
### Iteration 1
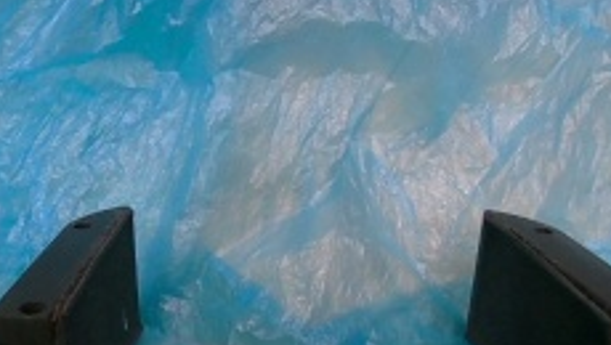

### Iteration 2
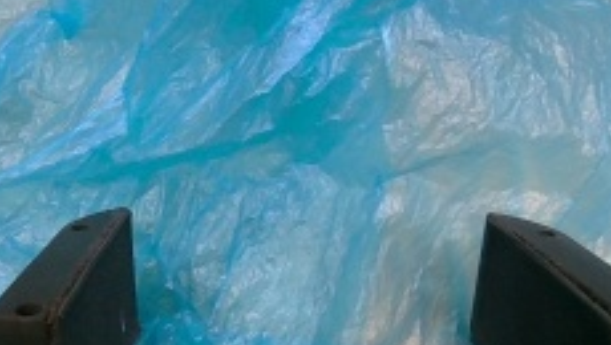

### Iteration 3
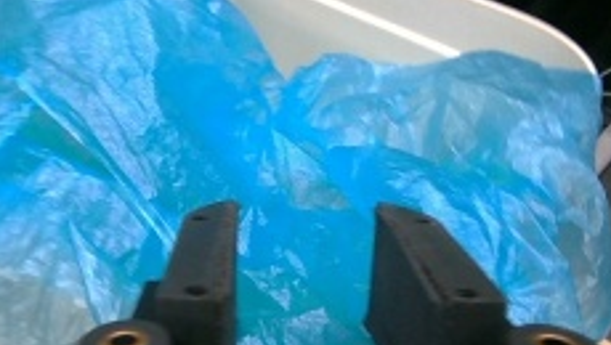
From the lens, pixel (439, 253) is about 89 millimeters away.
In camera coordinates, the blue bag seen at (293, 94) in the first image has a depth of 122 millimeters.
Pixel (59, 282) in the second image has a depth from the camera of 66 millimeters.
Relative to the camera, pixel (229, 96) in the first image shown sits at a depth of 119 millimeters.
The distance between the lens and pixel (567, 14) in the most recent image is 1943 millimeters.
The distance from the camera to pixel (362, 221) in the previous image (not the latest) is 118 millimeters.
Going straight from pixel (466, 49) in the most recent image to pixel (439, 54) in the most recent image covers 10 millimeters.
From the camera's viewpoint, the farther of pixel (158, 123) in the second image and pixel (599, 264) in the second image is pixel (158, 123) in the second image.
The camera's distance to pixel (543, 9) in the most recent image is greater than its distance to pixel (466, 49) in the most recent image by 1753 millimeters.
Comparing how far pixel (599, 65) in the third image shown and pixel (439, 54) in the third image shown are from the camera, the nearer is pixel (439, 54) in the third image shown.
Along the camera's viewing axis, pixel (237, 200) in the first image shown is 119 millimeters out.
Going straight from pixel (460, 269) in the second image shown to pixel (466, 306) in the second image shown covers 7 millimeters.
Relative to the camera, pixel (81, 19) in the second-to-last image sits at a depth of 108 millimeters.
